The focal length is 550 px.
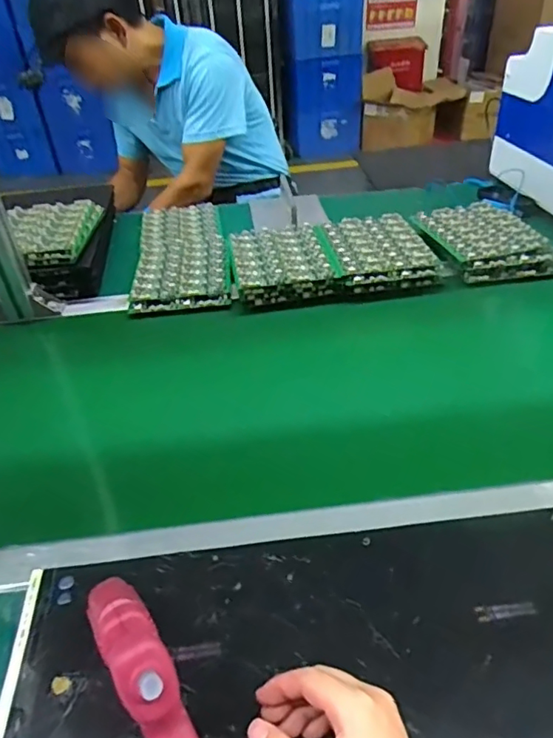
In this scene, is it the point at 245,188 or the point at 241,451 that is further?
the point at 245,188

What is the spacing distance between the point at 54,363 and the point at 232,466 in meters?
0.360

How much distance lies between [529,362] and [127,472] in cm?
80.2

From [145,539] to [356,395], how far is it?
664 millimetres

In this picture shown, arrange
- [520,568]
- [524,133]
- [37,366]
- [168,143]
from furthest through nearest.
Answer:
[168,143], [524,133], [37,366], [520,568]

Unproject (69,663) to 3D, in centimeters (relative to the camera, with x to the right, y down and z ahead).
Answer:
(-15.8, 22.5, 41.6)

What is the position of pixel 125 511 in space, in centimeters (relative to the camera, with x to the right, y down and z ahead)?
(-26.7, 25.1, 96.4)

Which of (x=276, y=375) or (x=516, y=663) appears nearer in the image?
(x=516, y=663)

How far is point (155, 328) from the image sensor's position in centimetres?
84.7

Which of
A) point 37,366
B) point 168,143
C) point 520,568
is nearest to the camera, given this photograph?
point 520,568

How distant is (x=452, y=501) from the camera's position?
515 millimetres

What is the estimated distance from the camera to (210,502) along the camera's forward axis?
989 millimetres

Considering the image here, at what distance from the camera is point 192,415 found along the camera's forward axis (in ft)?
3.113

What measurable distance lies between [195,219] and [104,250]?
18.9cm

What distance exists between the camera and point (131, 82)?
1.213 meters

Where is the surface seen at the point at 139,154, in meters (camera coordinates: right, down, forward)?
(-0.371, -0.579, 1.476)

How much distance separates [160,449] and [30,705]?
0.562 metres

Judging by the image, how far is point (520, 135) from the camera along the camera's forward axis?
3.320ft

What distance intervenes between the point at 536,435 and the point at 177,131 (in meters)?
1.046

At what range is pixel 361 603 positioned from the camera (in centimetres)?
44.9

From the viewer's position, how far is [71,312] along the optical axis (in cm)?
82.0

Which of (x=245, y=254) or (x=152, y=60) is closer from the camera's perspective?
(x=245, y=254)

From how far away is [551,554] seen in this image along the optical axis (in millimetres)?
476
